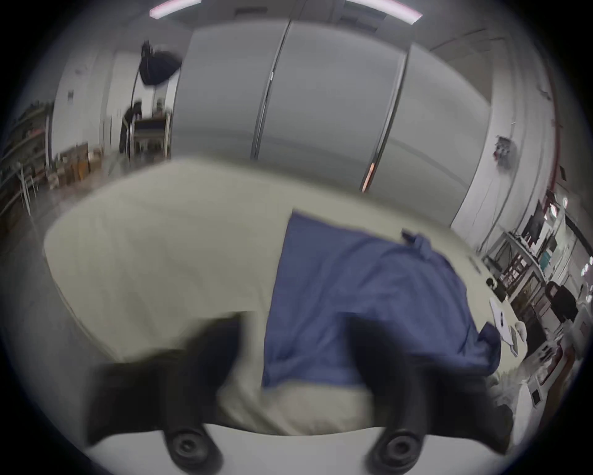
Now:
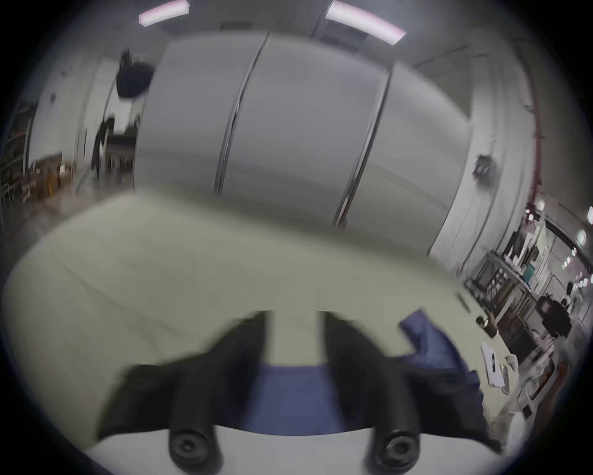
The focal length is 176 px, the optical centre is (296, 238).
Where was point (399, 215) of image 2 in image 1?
[420, 186]
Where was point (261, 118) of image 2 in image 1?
[292, 96]
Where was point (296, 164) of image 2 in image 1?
[324, 136]
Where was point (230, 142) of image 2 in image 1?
[264, 116]
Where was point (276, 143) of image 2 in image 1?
[306, 117]
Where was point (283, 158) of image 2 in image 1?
[313, 131]
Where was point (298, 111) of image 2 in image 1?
[324, 89]
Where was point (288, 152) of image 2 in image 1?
[317, 125]
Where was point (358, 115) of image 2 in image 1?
[379, 93]
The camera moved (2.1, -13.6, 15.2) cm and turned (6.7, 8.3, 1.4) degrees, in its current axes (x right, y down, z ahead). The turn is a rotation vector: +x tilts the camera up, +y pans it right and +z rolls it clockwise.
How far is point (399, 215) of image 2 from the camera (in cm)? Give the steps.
In image 1: (420, 186)
Lens distortion: too large to triangulate
Depth ≈ 140.7 cm
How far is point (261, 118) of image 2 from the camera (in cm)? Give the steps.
In image 1: (292, 96)
Lens distortion: too large to triangulate
Depth ≈ 104.8 cm
